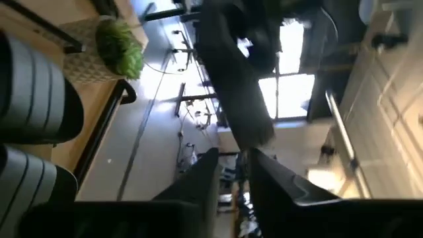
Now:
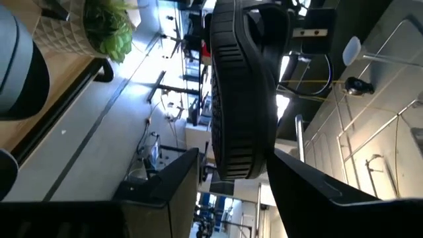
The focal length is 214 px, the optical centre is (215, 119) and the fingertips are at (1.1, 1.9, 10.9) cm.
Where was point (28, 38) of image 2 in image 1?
[58, 73]
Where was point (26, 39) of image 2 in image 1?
[57, 74]
